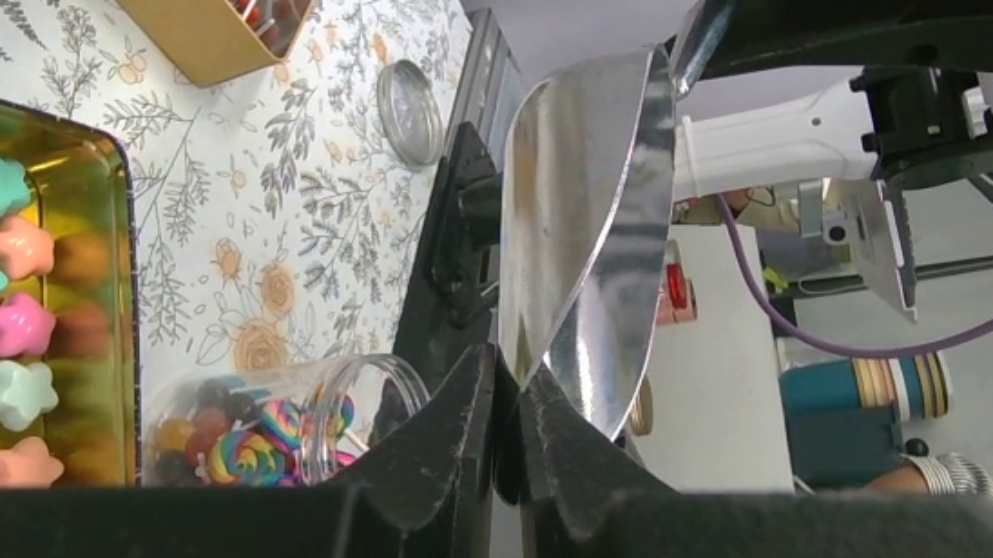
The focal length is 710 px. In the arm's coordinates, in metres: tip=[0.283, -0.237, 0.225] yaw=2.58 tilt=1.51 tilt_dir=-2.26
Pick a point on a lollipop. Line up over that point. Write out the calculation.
Lollipop: pixel (241, 459)
Where the gripper would land: left of the image
Gap right in the image ≈ 0.095 m
Gap up in the image ≈ 0.026 m
Image right, in the arm's axes = (cos(yaw), sin(yaw)) = (cos(2.58), sin(2.58)) = (-0.846, 0.533)
Image up, in the arm's axes = (-sin(yaw), cos(yaw)) = (-0.533, -0.846)
Move = gap right · image right + gap up · image up = 0.095 · (-0.846, 0.533) + 0.026 · (-0.533, -0.846) = (-0.094, 0.029) m
Goal = tip + move = (0.283, -0.237) + (-0.094, 0.029) = (0.189, -0.208) m
Length of the move = √((-0.094)² + 0.029²) = 0.098 m
Lined up before moving (within 0.02 m)? 0.098 ≥ 0.02, so no
